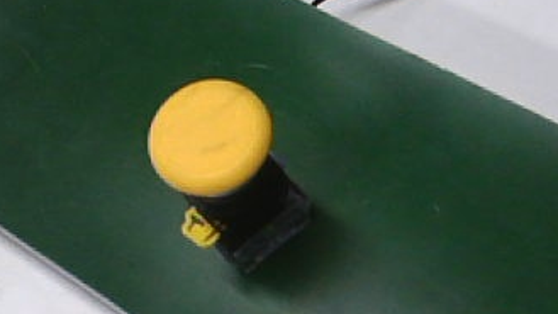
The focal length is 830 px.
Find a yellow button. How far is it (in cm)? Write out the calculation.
Position in the image: (209, 138)
Opposite edges: (166, 182), (254, 94)
Span in pixels = √((254 − 166)² + (182 − 94)²) = 124 px
Physical span ≈ 3.8 cm
Depth = focal length × physical span / span in pixels = 830 × 3.8 / 124 = 25.4 cm
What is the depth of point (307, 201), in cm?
30.7
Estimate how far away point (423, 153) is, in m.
0.318
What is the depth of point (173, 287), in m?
0.311
